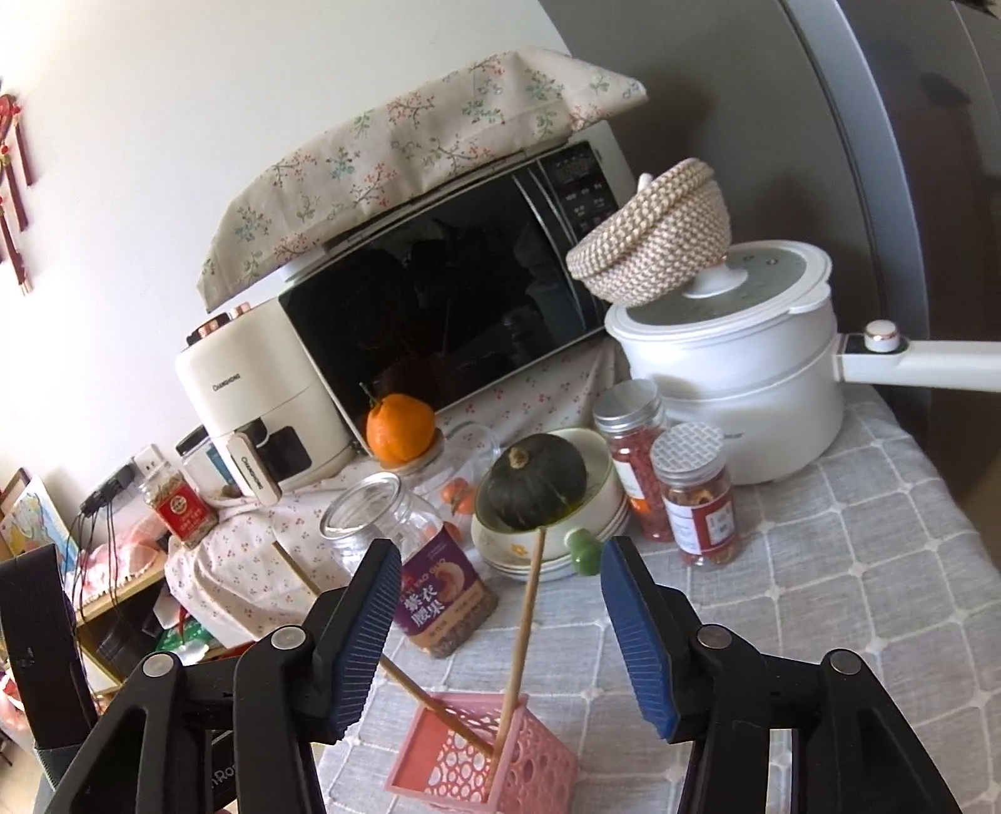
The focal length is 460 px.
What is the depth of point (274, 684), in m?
0.062
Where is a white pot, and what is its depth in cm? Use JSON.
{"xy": [745, 351], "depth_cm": 32.5}
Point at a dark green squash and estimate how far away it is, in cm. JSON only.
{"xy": [537, 481], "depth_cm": 41.9}
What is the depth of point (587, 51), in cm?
64.9
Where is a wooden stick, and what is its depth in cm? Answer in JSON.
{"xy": [439, 713], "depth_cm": 24.9}
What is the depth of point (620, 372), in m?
0.680
